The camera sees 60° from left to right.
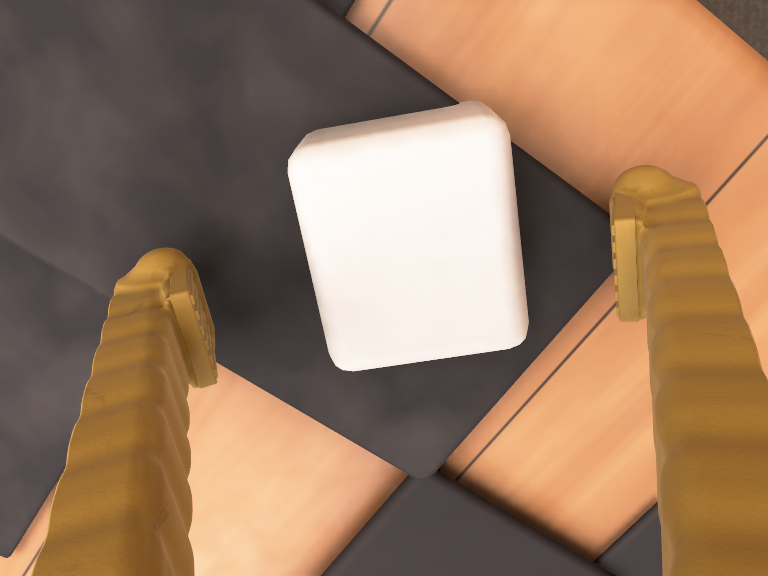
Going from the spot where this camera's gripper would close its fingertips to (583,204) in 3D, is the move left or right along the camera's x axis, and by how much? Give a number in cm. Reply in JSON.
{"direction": "right", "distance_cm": 6.5}

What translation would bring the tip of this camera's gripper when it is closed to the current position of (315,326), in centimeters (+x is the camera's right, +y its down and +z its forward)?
(-3.4, 2.4, 2.5)

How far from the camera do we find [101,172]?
0.778 feet

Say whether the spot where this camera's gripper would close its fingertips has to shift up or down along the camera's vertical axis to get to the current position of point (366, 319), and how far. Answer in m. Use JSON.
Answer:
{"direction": "down", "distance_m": 0.020}

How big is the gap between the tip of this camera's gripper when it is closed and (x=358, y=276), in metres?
0.027

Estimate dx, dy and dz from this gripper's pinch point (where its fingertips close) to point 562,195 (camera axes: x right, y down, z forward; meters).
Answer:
(0.057, -0.024, 0.004)

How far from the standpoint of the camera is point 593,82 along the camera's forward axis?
0.236m

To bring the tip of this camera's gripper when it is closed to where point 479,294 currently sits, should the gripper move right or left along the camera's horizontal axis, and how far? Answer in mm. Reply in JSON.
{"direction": "right", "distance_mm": 24}

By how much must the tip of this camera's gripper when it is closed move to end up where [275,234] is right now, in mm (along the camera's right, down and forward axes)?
(-47, -11, 11)

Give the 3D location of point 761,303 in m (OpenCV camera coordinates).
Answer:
(0.153, 0.006, 0.267)

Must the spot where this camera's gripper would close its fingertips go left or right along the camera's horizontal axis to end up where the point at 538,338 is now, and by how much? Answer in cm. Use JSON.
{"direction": "right", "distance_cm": 5.4}

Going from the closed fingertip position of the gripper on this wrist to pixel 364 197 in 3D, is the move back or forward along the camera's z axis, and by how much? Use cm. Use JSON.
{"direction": "back", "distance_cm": 3.1}

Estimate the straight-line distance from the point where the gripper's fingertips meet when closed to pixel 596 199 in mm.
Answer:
81

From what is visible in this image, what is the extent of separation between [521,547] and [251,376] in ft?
0.476

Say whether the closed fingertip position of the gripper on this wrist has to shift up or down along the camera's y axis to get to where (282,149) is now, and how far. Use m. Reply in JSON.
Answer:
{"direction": "up", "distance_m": 0.040}

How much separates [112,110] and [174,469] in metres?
0.146

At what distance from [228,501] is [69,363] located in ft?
0.315

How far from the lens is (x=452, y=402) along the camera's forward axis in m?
0.271

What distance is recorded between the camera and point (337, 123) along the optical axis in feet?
0.752

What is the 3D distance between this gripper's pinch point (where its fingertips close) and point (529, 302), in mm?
55
